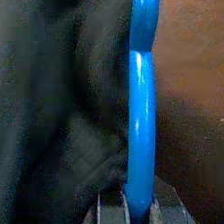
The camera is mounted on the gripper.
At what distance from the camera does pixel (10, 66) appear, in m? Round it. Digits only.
0.10
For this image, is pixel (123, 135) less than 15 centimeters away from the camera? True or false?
true
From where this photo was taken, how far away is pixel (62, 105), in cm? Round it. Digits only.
11
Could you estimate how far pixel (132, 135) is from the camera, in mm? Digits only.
89
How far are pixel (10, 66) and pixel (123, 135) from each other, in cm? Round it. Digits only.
4
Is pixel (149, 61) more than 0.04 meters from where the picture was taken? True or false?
true
